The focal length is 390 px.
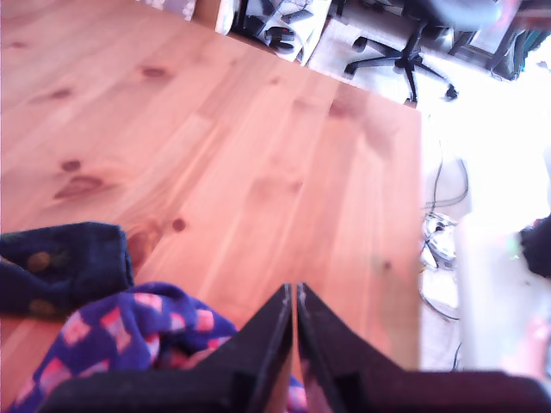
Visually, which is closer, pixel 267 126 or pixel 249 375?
pixel 249 375

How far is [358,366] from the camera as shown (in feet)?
0.264

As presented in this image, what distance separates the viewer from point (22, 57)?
423mm

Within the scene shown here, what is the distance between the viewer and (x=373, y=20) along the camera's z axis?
278.8cm

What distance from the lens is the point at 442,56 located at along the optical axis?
258.3cm

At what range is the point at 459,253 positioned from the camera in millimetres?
388

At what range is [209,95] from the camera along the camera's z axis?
1.519ft

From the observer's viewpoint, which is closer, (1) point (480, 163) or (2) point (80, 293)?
(2) point (80, 293)

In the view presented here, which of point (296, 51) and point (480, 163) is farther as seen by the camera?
point (480, 163)

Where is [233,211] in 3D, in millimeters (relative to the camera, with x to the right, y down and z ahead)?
(-44, 0, 355)

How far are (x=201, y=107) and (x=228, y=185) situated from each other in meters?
0.122

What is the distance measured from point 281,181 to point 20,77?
0.955 feet

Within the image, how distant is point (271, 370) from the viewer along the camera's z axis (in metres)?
0.088

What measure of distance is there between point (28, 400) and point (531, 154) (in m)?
2.324

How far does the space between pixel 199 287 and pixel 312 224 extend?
0.126 metres

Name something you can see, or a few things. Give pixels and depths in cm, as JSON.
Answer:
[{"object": "dotted sock", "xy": [60, 268], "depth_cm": 26.6}]

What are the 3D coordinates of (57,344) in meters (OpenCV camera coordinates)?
(-0.120, 0.071, 0.209)

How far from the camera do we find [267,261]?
32.8 centimetres
